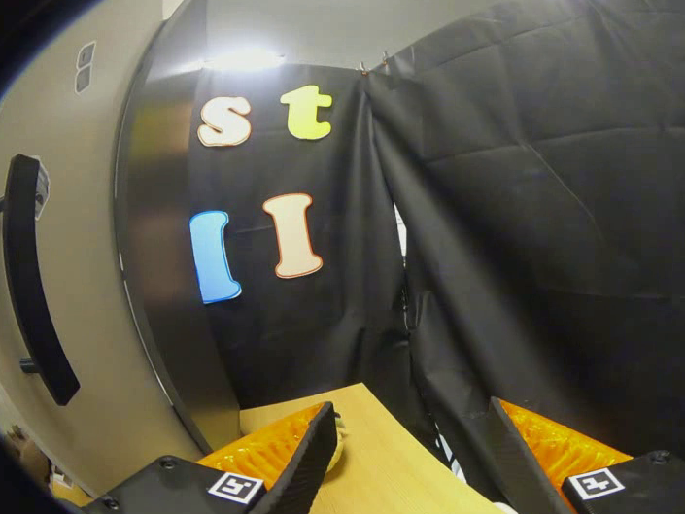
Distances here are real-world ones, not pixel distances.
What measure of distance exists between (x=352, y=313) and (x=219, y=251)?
0.518 meters

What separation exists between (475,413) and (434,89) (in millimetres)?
1120

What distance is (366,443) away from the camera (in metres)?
0.561

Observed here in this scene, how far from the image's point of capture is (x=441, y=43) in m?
0.760

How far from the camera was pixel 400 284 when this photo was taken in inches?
41.48

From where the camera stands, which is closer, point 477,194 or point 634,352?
point 634,352

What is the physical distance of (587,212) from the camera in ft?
1.488

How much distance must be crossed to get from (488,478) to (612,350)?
2.275ft

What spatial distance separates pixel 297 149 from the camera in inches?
41.24

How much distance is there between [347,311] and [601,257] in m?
0.833

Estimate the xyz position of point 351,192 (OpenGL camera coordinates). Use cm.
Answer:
(2.6, 26.3, -110.9)

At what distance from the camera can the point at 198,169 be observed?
87.5cm

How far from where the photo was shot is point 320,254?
1.059m

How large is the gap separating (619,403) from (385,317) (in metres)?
0.790

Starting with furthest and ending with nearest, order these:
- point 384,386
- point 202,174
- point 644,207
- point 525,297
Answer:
1. point 384,386
2. point 202,174
3. point 525,297
4. point 644,207

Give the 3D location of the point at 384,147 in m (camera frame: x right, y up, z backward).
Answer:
(0.134, 0.452, -1.058)

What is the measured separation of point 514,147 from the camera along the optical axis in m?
0.585

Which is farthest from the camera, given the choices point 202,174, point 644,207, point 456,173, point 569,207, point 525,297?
point 202,174

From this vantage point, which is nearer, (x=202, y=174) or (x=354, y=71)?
(x=202, y=174)

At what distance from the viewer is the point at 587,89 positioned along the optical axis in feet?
1.291

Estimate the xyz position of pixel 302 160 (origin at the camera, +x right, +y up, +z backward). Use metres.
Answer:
(-0.152, 0.382, -1.052)

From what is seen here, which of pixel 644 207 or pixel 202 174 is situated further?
pixel 202 174

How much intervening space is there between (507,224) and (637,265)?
0.315m
